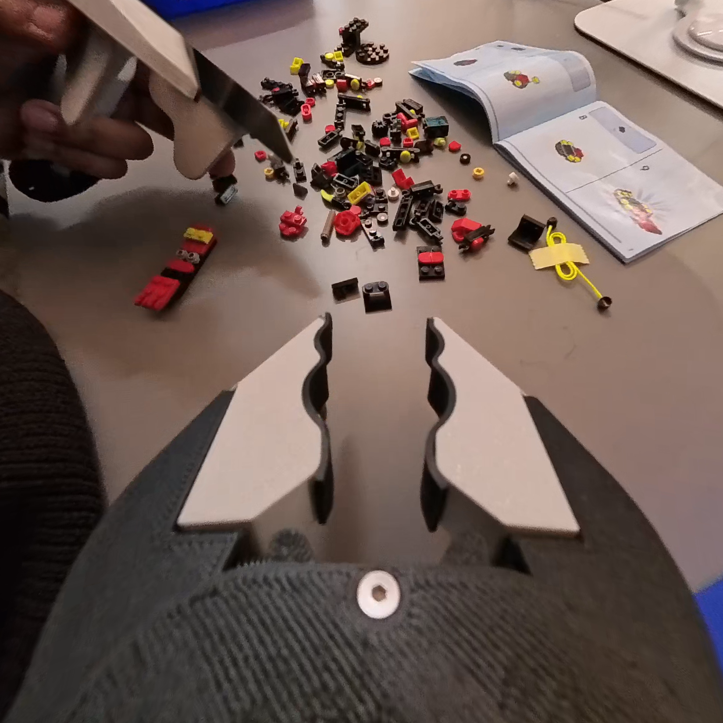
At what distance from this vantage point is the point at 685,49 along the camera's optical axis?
29.3 cm

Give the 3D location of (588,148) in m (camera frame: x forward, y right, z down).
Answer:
(0.248, 0.170, -0.159)

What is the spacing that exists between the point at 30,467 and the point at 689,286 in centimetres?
34.0

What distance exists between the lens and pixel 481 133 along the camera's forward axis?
0.270 meters

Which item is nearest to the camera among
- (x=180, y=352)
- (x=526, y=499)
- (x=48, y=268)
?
(x=526, y=499)

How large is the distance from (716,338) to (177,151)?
12.72 inches

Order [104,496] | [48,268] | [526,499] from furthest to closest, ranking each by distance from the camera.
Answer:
[48,268]
[104,496]
[526,499]

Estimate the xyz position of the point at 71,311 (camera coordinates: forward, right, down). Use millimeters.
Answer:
(225, -175, -31)

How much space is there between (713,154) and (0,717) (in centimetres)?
48.9

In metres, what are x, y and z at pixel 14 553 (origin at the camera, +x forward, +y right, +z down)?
(0.145, -0.131, 0.072)

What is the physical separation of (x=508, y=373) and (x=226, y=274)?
18.1 cm

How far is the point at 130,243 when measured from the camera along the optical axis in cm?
24.6

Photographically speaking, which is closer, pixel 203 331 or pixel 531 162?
pixel 203 331

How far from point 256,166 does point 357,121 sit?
0.093m

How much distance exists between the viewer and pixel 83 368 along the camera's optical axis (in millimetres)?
207

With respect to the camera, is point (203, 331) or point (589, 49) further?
point (589, 49)

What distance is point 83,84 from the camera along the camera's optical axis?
0.150 m

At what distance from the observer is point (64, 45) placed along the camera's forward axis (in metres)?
0.149

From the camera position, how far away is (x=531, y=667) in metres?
0.043

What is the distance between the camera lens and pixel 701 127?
25.4 centimetres

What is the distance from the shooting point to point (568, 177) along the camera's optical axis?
238 mm

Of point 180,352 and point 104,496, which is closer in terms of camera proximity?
point 104,496

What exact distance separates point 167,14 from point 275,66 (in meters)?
0.163
